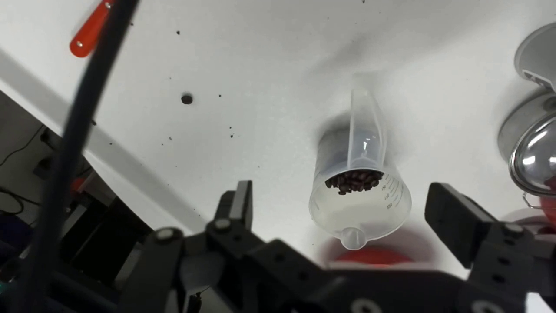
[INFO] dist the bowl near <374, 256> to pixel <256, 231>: 0.151 meters
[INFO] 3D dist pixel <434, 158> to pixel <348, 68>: 0.140 meters
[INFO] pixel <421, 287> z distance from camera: 0.090 meters
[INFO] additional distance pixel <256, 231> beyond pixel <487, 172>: 0.078 meters
